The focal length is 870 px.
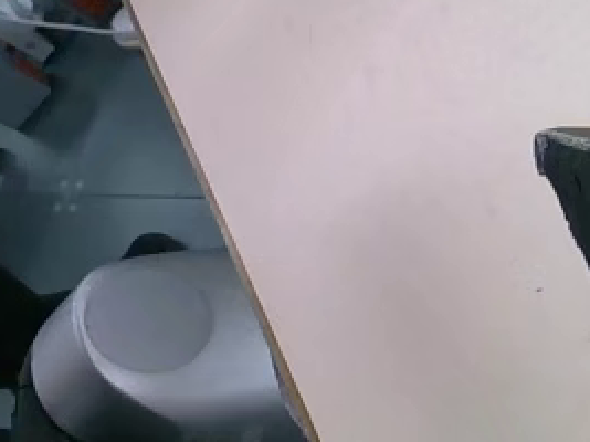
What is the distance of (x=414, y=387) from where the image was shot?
159 millimetres

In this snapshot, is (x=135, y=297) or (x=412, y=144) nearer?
(x=412, y=144)

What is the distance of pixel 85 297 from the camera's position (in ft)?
1.202

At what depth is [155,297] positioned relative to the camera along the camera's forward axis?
0.384 metres

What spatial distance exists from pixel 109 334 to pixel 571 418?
25.2 centimetres

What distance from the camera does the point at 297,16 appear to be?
0.209 m

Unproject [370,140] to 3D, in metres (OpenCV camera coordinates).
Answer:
(0.015, -0.017, 0.184)

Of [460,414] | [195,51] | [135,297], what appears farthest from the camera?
[135,297]

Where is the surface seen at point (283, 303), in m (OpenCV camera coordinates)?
(-0.002, 0.017, 0.180)

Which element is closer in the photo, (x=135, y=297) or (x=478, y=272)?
(x=478, y=272)

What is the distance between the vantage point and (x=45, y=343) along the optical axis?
0.368 meters

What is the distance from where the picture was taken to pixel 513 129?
6.63 inches

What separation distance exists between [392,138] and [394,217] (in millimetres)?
18

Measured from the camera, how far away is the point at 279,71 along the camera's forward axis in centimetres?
20.5

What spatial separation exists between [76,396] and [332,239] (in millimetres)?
214

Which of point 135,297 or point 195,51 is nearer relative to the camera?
point 195,51

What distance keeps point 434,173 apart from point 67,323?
0.760 feet

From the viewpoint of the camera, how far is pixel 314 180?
18.8 centimetres

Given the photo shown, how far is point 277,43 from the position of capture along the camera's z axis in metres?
0.209

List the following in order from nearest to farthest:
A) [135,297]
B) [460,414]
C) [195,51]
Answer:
[460,414] → [195,51] → [135,297]

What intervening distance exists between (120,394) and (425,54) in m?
0.225

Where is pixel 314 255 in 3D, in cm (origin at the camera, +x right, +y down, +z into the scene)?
(0.4, 0.7, 18.1)

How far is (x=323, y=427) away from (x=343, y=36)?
0.088 m
